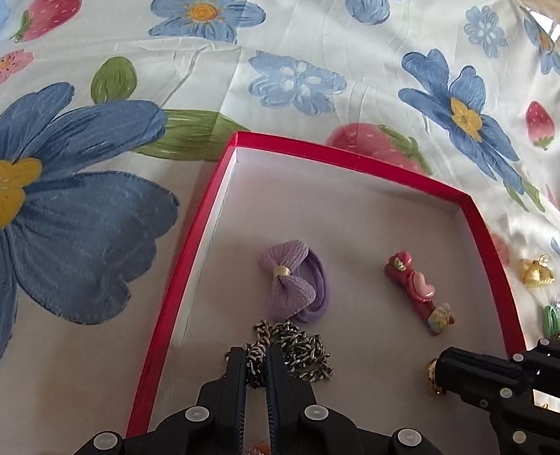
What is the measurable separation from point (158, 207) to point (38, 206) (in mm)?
83

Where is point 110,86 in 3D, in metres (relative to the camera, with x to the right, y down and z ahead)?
(-0.160, -0.148, 0.238)

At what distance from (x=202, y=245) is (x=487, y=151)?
0.476m

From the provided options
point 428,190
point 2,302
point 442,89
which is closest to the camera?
point 2,302

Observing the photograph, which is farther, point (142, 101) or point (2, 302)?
point (142, 101)

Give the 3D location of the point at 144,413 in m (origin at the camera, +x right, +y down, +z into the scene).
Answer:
(-0.052, 0.070, 0.090)

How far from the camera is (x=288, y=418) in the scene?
0.073m

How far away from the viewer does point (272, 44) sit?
0.333 metres

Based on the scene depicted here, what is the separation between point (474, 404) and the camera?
112 mm

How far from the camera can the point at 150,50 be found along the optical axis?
271 mm

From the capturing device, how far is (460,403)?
0.132 m

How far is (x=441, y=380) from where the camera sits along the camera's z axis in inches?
5.18

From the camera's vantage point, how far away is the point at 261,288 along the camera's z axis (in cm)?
16.1

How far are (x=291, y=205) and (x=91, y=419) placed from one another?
176 mm

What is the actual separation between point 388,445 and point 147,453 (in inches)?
2.59

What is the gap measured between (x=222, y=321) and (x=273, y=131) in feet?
0.616

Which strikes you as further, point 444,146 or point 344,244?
point 444,146

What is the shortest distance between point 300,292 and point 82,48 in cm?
36.7

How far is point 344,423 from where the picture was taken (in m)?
0.068

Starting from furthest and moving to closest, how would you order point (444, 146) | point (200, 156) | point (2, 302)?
point (444, 146) > point (200, 156) > point (2, 302)

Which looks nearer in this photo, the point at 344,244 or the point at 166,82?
the point at 344,244

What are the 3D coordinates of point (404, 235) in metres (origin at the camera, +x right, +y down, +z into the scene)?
(0.093, 0.004, 0.213)

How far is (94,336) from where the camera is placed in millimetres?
115
